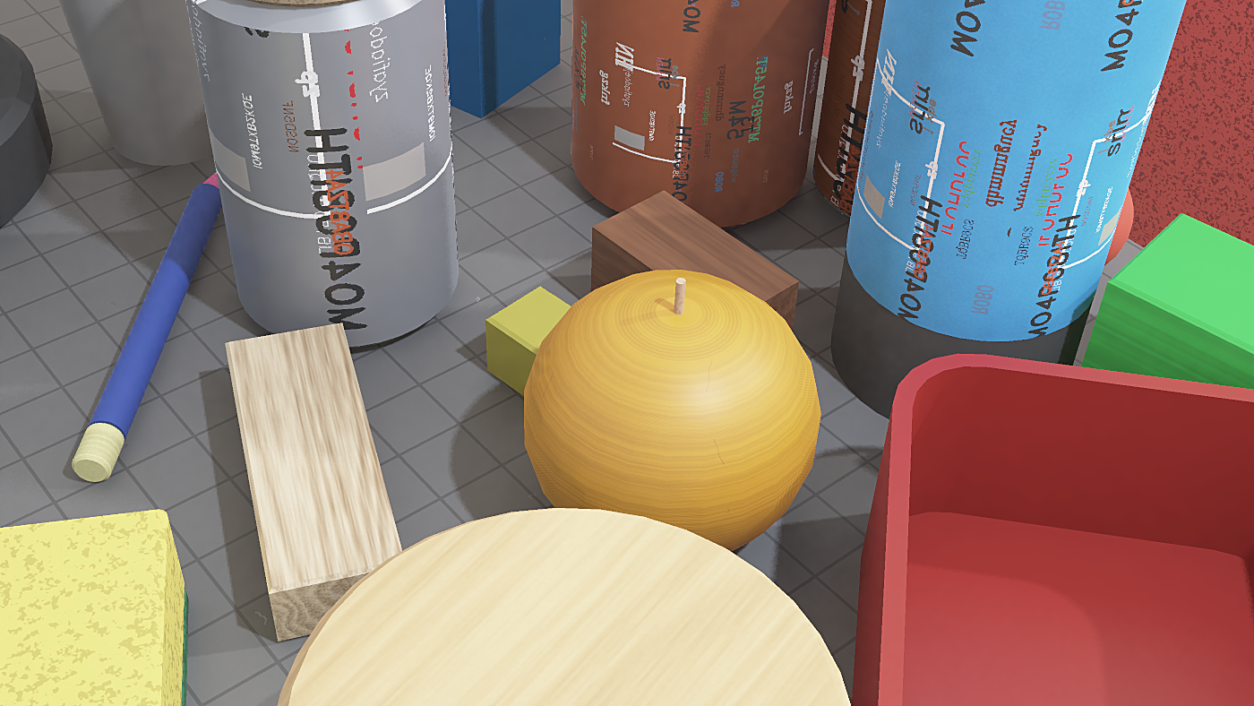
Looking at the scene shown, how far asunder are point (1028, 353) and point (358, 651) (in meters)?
0.28

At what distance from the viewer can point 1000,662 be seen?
1.311ft

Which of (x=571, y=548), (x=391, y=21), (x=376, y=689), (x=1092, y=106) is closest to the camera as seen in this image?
(x=376, y=689)

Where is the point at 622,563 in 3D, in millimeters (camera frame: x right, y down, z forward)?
(-1, 32, 229)

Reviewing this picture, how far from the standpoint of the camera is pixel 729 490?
38.2 cm

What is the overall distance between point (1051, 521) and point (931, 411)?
0.189ft

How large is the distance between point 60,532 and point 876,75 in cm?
24.7

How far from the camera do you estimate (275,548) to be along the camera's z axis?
0.40m

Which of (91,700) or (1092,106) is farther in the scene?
(1092,106)

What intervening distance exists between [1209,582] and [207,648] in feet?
0.89

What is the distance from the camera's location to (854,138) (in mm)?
521

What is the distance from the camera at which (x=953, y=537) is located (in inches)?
16.99

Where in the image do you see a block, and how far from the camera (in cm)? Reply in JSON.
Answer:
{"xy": [310, 471], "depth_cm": 41.6}

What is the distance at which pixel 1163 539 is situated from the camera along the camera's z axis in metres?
0.43

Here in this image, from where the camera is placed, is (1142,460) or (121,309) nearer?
(1142,460)

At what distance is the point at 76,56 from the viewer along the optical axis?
24.02 inches

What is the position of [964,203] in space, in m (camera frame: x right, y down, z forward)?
(0.091, -0.040, 0.410)

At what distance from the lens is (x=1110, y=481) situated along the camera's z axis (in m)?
0.42
